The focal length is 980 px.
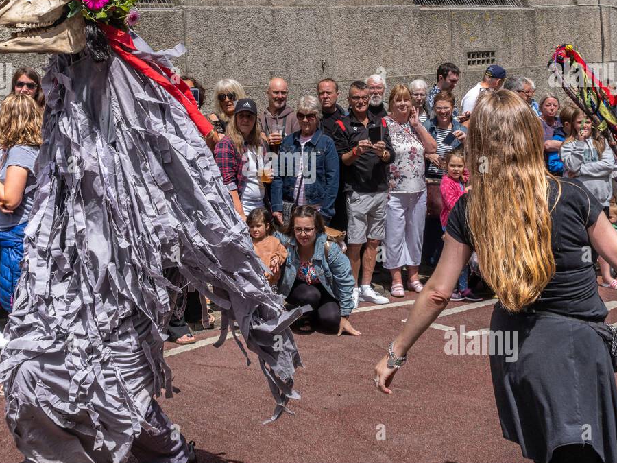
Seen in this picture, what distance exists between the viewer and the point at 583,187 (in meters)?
3.63

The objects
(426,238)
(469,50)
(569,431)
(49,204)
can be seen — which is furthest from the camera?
(469,50)

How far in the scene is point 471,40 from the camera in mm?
13163

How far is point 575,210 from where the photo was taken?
3.55 m

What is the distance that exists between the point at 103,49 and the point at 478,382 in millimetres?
3428

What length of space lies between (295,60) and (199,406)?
605 centimetres

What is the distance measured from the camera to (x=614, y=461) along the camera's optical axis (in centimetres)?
357

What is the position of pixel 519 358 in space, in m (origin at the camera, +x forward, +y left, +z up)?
(3.63, -0.77, -0.46)

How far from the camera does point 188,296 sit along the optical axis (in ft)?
25.3

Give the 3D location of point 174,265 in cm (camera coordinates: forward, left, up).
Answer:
(432, 59, -15)

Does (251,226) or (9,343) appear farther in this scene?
(251,226)

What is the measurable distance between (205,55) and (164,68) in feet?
20.0

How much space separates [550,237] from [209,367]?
11.9 ft

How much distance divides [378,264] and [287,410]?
5374 mm

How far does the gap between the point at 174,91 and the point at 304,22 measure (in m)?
7.05

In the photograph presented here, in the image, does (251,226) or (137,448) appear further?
(251,226)

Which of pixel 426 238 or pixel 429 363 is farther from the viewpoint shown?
pixel 426 238

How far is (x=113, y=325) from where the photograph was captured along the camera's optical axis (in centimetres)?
409

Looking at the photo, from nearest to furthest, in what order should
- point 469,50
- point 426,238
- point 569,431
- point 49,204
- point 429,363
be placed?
1. point 569,431
2. point 49,204
3. point 429,363
4. point 426,238
5. point 469,50

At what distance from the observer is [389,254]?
9.12 m

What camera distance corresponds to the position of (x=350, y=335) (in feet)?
24.9

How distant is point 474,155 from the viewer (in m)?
3.63

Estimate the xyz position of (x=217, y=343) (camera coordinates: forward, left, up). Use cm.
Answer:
(475, 44, -54)
